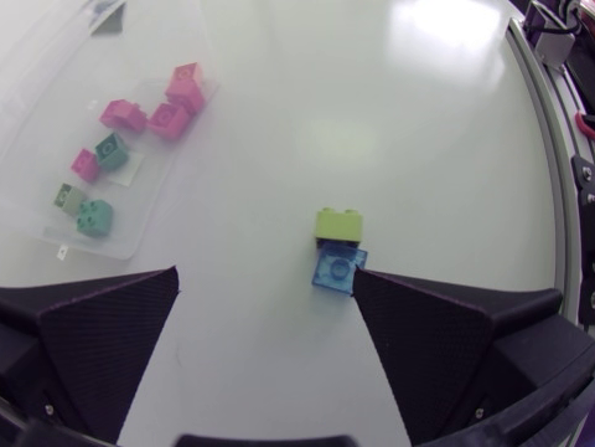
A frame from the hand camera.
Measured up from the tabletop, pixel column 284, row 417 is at 0.0 cm.
